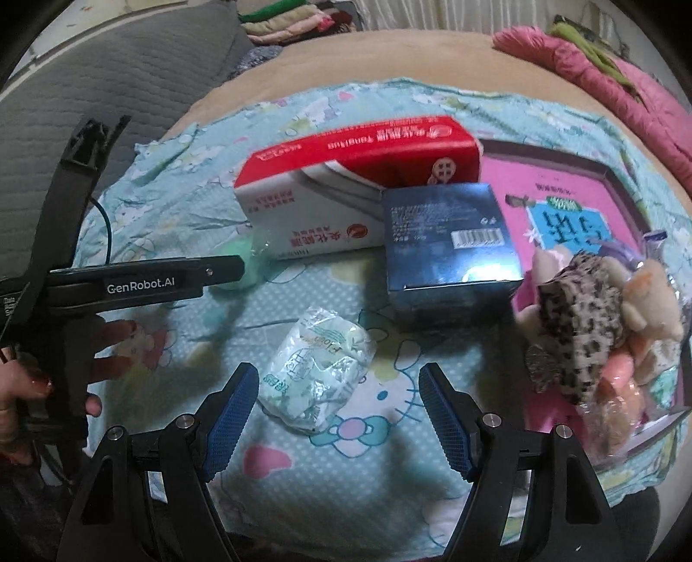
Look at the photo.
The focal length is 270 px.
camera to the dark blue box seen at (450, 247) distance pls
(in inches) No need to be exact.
5
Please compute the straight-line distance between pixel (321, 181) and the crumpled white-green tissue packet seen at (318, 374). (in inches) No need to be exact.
5
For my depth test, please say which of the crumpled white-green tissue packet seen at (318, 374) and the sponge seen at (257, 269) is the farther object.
sponge
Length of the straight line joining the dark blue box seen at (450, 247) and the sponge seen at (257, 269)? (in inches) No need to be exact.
6
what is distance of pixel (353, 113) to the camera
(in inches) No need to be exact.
14
